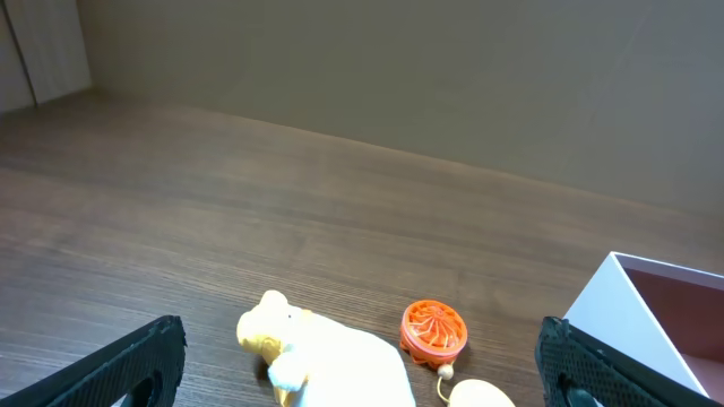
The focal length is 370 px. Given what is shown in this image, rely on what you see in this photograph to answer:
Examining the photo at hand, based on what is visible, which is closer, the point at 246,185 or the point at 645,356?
the point at 645,356

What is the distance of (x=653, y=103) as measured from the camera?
0.532 metres

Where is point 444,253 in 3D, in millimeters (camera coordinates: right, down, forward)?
(90, 55, 409)

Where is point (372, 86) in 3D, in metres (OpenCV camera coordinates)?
(0.015, -0.185, 0.577)

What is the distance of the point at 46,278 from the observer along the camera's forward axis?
294 millimetres

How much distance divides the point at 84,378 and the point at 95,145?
53.0 cm

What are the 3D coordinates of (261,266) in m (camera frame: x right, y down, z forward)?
(-0.096, 0.059, 0.346)

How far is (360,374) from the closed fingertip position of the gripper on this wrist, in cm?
11.2

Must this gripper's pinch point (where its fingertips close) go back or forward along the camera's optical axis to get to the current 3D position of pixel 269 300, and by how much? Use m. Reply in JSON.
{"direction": "forward", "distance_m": 0.164}

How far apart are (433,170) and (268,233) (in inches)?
11.72

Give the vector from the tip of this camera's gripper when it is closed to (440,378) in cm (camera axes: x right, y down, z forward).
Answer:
(5.9, 9.8, 18.1)

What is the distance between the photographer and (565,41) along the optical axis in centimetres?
50.5

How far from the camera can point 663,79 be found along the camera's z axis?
1.683 feet

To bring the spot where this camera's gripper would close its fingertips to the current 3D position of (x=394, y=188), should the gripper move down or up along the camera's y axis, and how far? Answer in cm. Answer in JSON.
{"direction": "up", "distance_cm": 5.6}

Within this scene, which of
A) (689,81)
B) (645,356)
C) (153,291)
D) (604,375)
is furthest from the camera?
(689,81)

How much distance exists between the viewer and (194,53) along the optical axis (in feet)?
1.934

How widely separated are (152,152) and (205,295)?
0.913ft

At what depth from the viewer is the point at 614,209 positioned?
573 millimetres

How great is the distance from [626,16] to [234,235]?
1.854 feet

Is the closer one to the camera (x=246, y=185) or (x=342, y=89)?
(x=246, y=185)

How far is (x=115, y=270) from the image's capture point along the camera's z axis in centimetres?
31.2

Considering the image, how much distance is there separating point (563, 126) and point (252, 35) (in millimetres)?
501

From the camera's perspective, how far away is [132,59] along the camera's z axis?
0.608 metres

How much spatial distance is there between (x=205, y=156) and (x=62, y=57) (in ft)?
1.032

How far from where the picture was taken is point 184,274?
32.2cm

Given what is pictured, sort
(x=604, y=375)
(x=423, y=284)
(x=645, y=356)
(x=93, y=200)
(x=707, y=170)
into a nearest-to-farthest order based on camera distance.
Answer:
1. (x=604, y=375)
2. (x=645, y=356)
3. (x=423, y=284)
4. (x=93, y=200)
5. (x=707, y=170)

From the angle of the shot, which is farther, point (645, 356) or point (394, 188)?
point (394, 188)
